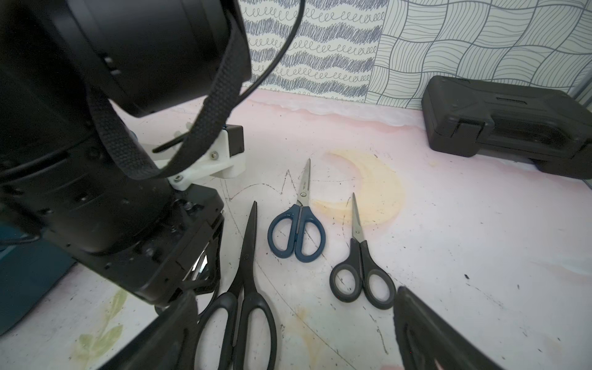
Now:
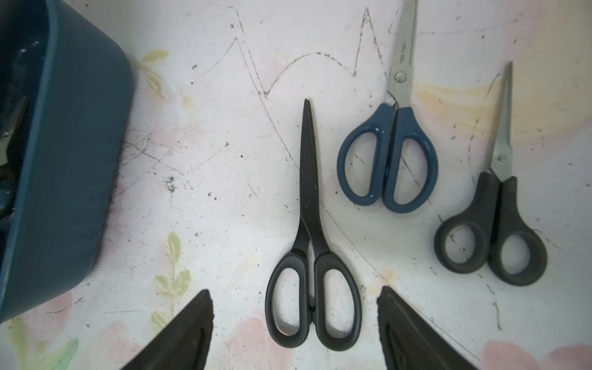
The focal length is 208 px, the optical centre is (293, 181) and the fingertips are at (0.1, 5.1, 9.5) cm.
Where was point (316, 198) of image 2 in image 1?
[252, 254]
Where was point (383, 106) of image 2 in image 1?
[295, 205]
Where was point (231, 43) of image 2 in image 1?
[215, 177]
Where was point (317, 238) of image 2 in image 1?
[248, 280]
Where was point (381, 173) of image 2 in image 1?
[293, 237]
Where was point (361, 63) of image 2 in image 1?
[285, 189]
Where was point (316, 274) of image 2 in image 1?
[243, 312]
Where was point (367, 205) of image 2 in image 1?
[285, 258]
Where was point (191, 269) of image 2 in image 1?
[126, 324]
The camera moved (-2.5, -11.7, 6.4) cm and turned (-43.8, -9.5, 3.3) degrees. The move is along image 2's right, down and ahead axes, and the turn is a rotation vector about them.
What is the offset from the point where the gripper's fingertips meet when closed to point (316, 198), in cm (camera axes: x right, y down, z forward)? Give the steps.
In image 1: (252, 254)
Lens distortion: small
Without the rotation = (252, 254) rotated by (43.8, 9.5, -3.3) degrees = (287, 88)
Disparity in y = 88 − 198 = -110 px
Pixels from centre = 88 − 181 = -93 px
Depth = (focal length × move down − pixels from centre × move ahead) ÷ disparity = (208 × (-11.7) − (-93) × 6.4) ÷ (-110) = (-2433.6 − (-595.2)) ÷ (-110) = -1838.4 ÷ (-110) = 16.7 cm
Right of the camera = (x − centre x) × depth ÷ focal length = (316 − 293) × 16.7 ÷ 208 = 1.8 cm
Down from the camera = (y − centre y) × depth ÷ focal length = (198 − 181) × 16.7 ÷ 208 = 1.4 cm
Offset = (right, down, depth) − fingertips = (1.8, 1.4, 16.7) − (0.1, 5.1, 9.5) = (1.7, -3.7, 7.2) cm
Between the fingers? no
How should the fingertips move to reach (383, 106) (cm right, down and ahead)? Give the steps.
In image 1: (295, 205)
Lens distortion: small, but non-square pixels can throw off triangulation
Depth ≈ 15.0 cm
Right of the camera ≈ 6.6 cm
Down from the camera ≈ -5.1 cm
Offset = (right, down, depth) − fingertips = (6.6, -5.1, 15.0) − (0.1, 5.1, 9.5) = (6.5, -10.2, 5.5) cm
Between the fingers? no
